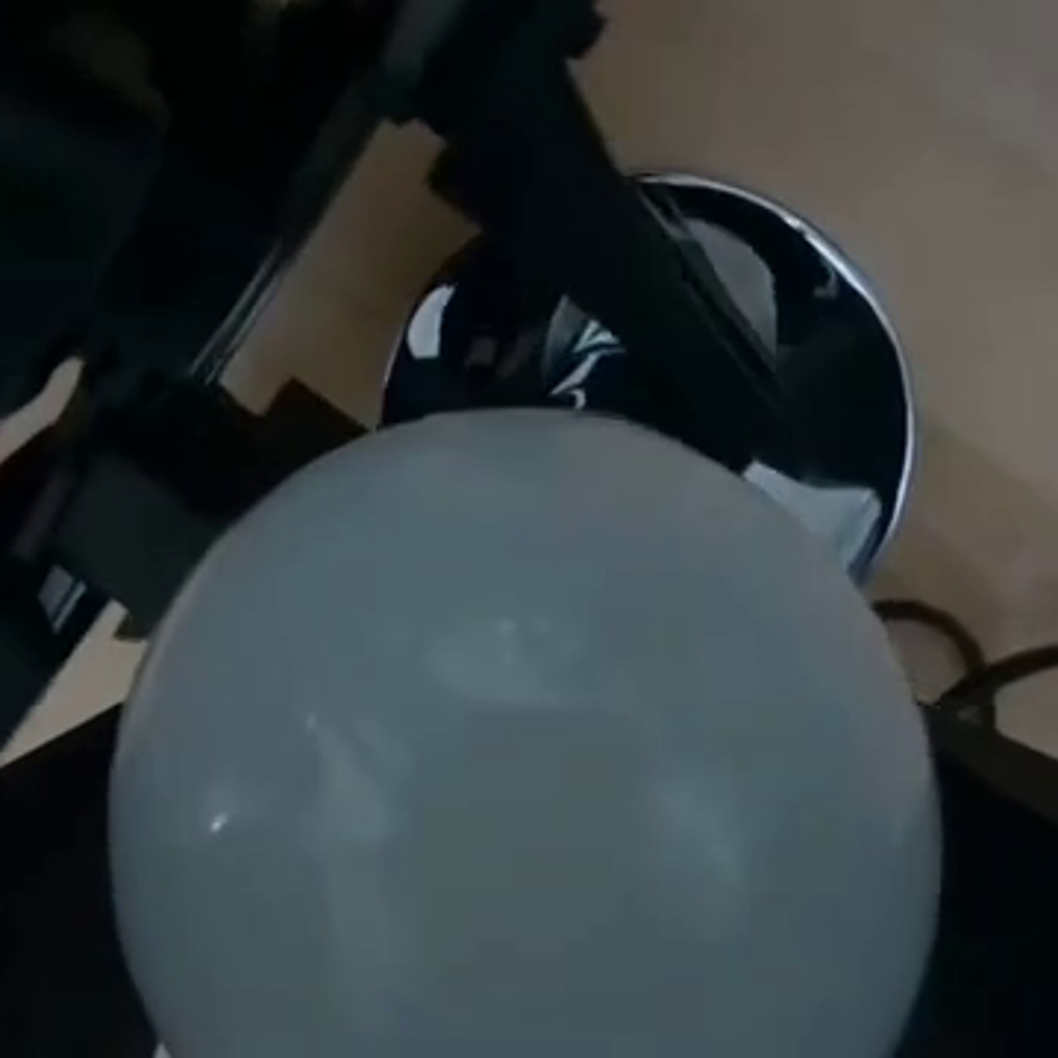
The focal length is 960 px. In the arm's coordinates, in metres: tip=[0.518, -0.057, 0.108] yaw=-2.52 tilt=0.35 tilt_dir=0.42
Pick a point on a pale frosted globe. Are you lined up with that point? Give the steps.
Pale frosted globe: pixel (530, 747)
Spot straight below the gripper: (518, 703)
Error right in the image ≈ 0.011 m
Error up in the image ≈ 0.018 m, ignoring height (the point only appears below the landing spot because of the viewpoint)
Image right, in the arm's axes = (cos(yaw), sin(yaw)) = (cos(-2.52), sin(-2.52)) = (-0.813, -0.582)
Image up, in the arm's axes = (-sin(yaw), cos(yaw)) = (0.582, -0.813)
Move = error right × image right + error up × image up = 0.011 × (-0.813, -0.582) + 0.018 × (0.582, -0.813) = (0.002, -0.021) m
Goal = tip + move = (0.518, -0.057) + (0.002, -0.021) = (0.520, -0.078) m
Length of the move = √(0.002² + (-0.021)²) = 0.021 m
Lined up (within 0.02 m)? 0.021 ≥ 0.02, so no
